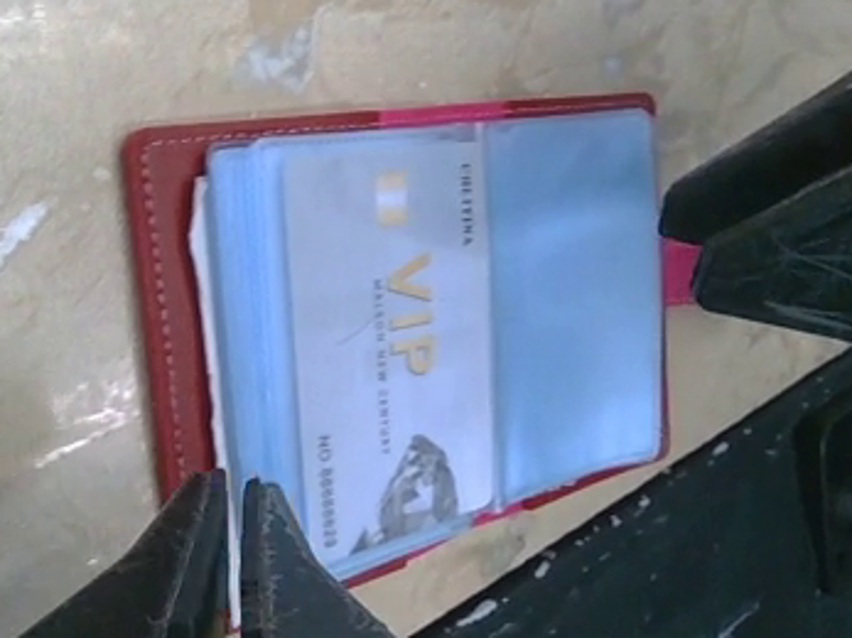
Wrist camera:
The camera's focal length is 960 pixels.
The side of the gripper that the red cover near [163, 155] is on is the left.
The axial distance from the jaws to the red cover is 6.4 cm.
